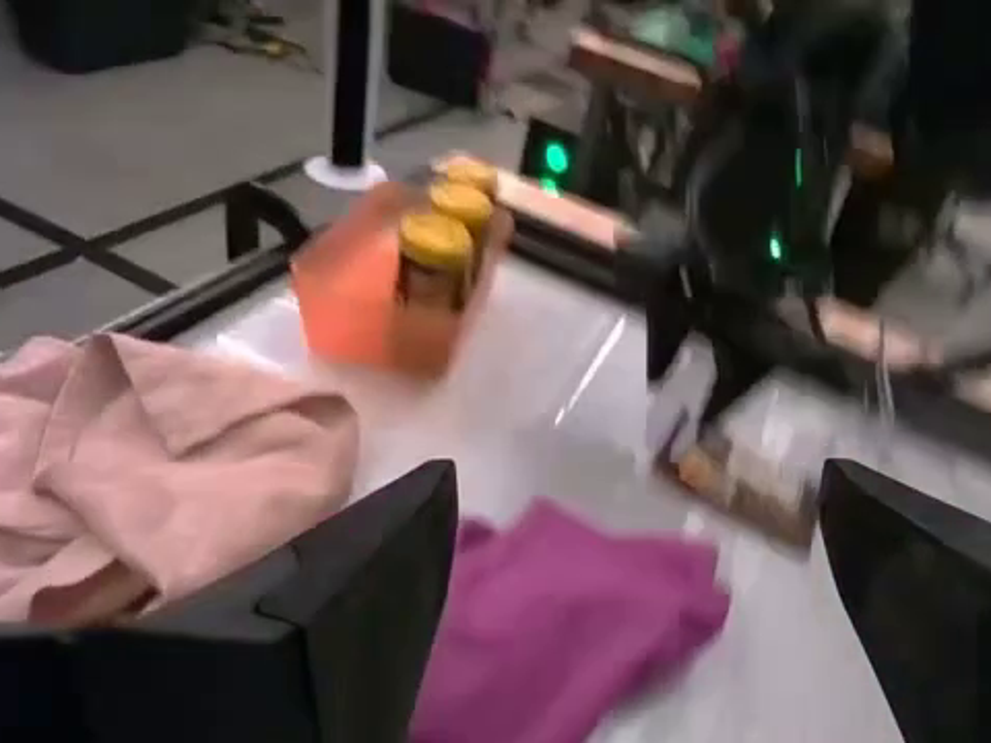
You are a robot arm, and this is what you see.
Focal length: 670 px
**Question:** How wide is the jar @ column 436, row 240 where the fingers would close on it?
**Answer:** About 44 mm.

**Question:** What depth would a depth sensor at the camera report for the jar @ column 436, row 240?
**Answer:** About 449 mm.

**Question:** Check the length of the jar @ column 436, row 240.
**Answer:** About 65 mm.

